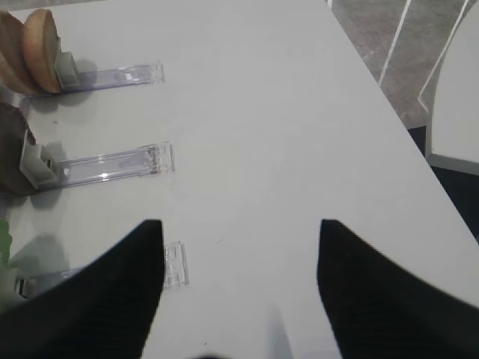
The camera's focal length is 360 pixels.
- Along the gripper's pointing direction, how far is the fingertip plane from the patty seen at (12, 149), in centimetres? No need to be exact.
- 22cm
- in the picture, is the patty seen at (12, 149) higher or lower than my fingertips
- higher
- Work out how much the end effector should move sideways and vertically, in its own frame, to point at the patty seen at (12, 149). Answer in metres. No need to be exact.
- left 0.21m / down 0.04m
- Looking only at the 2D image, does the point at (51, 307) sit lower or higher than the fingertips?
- lower
